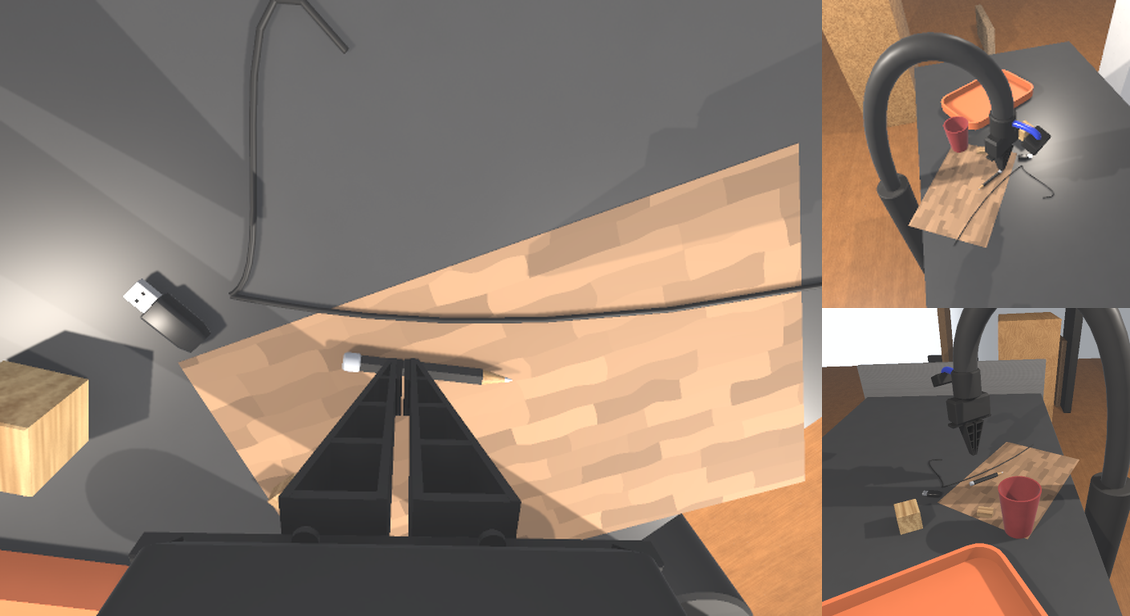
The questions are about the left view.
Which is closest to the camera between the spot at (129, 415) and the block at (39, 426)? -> block at (39, 426)
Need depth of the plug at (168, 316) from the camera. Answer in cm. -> 21.0
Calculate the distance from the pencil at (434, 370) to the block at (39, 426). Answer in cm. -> 18.9
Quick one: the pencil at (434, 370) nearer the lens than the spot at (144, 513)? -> yep
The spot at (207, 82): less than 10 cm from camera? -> nope
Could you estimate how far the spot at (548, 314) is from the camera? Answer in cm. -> 22.3
